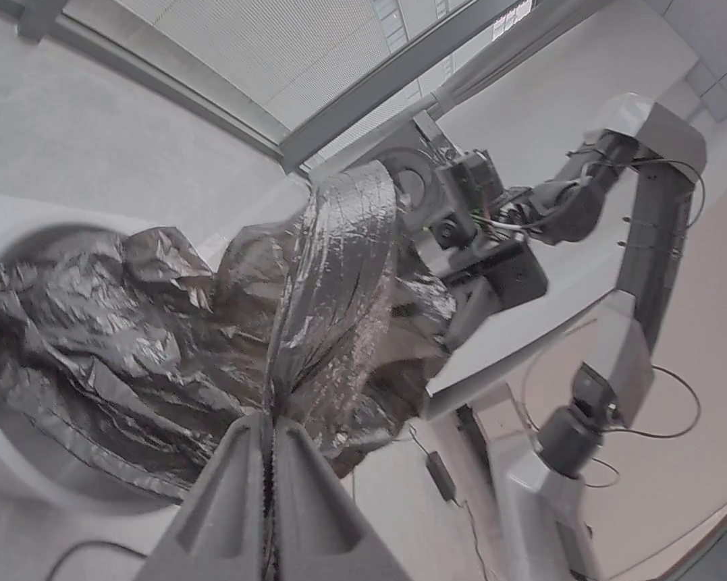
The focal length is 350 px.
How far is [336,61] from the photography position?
141.1cm

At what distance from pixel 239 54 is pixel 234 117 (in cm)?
34.2

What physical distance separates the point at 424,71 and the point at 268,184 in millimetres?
1027

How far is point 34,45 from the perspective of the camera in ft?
1.455

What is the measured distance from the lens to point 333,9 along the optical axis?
3.616 feet

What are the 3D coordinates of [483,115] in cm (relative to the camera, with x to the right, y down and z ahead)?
(77.5, -101.5, 198.2)

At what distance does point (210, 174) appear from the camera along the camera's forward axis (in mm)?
973

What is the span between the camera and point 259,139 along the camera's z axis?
1.526m

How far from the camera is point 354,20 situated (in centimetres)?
121.8

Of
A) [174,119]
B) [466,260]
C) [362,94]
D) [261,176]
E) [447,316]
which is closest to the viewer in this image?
[447,316]

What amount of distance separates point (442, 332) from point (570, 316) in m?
1.551

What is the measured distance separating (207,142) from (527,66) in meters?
1.972

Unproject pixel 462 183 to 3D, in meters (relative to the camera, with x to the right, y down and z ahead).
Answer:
(0.095, -0.097, 0.323)

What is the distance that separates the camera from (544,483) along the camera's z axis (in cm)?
40.4

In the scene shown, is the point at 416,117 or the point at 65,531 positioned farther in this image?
the point at 416,117

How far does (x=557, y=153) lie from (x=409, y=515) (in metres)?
2.059

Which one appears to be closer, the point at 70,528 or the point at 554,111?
the point at 70,528

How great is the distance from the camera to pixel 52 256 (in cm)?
17.8

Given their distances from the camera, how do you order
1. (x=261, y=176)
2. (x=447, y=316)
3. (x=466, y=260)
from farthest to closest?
(x=261, y=176) → (x=466, y=260) → (x=447, y=316)

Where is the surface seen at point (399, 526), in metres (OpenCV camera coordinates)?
(0.137, 0.689, 0.969)

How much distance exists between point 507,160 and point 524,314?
3.310ft

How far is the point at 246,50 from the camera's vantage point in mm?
1058
